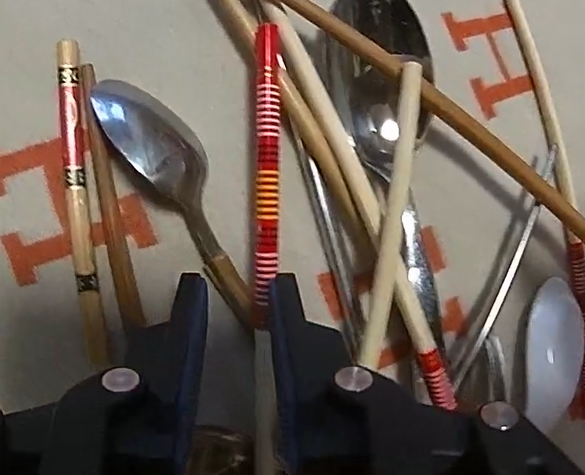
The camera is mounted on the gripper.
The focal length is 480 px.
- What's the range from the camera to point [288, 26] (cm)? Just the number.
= 14.3
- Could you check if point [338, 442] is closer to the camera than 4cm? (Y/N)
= N
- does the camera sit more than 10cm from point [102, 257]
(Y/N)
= Y
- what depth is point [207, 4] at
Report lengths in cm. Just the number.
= 14.3
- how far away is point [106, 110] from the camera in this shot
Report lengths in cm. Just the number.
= 12.6
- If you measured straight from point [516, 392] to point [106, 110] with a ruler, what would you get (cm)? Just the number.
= 18.4
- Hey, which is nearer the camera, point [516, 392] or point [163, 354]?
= point [163, 354]
